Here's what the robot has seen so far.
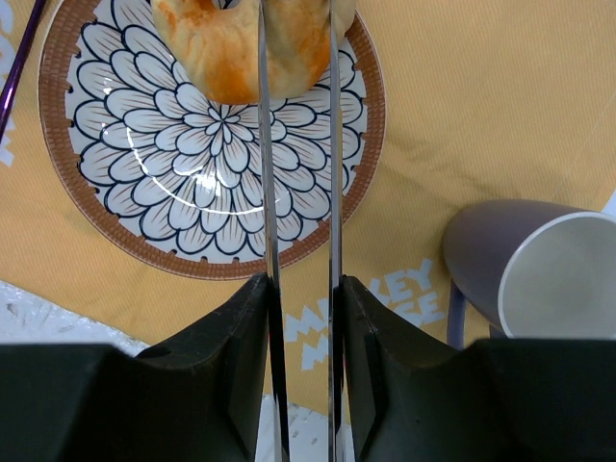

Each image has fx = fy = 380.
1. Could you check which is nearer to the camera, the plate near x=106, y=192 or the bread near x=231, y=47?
the bread
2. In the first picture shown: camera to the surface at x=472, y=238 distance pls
~0.236 m
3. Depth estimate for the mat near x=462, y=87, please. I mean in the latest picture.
~0.261 m
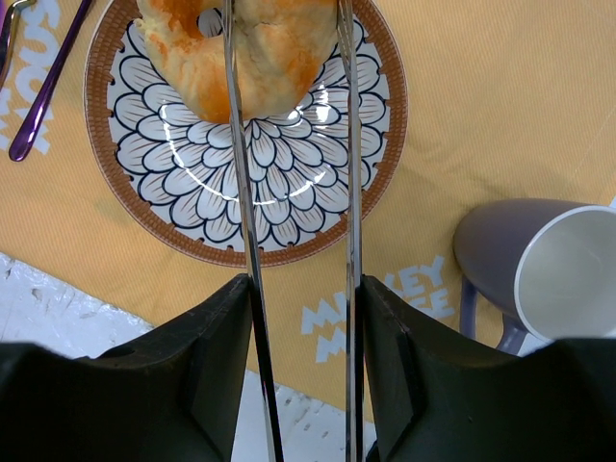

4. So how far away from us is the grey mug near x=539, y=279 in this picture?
~0.274 m
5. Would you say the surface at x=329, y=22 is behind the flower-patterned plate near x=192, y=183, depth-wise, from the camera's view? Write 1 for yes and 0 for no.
0
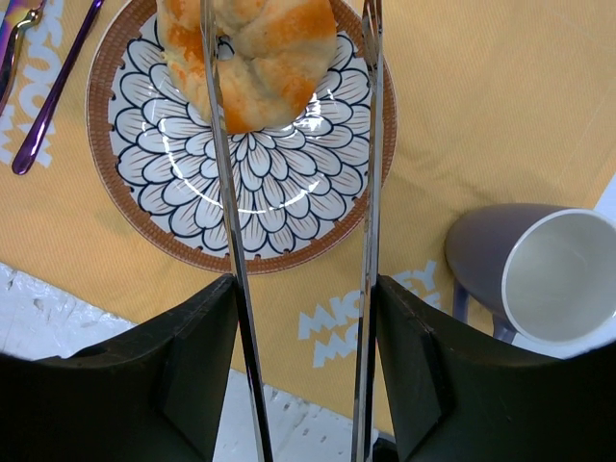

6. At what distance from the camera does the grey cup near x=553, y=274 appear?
~0.265 m
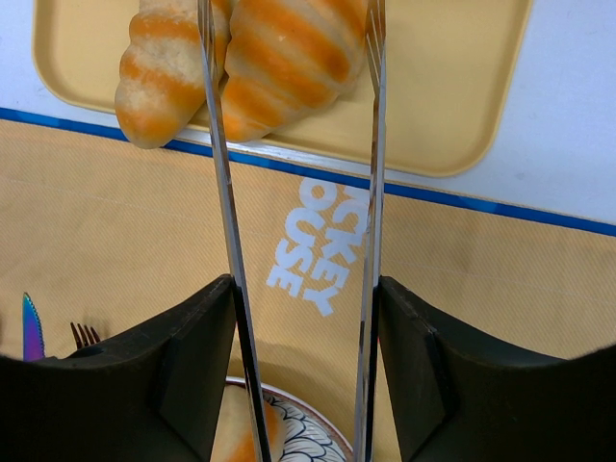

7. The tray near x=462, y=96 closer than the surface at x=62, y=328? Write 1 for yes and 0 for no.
1
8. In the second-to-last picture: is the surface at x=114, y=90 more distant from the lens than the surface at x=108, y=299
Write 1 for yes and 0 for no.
0
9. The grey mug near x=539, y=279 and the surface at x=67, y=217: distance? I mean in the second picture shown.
~0.349 m
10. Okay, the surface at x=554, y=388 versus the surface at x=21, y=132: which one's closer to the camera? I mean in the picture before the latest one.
the surface at x=554, y=388
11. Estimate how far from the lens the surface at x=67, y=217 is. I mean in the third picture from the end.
~0.278 m
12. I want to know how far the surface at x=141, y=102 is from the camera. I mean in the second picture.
~0.254 m
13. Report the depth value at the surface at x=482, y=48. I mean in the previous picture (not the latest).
~0.286 m
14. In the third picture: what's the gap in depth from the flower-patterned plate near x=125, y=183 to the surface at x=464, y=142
~0.041 m
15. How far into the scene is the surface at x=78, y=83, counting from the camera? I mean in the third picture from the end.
~0.260 m
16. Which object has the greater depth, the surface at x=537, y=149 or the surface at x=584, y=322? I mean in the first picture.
the surface at x=537, y=149
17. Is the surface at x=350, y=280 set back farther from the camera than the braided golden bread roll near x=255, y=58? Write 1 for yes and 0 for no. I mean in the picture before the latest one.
1
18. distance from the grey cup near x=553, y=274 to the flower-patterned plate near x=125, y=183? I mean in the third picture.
~0.304 m
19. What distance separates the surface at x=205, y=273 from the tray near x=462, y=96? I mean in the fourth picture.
~0.209 m
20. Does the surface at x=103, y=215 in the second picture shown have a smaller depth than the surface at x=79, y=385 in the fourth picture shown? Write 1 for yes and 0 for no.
0
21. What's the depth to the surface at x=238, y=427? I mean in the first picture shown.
~0.091 m
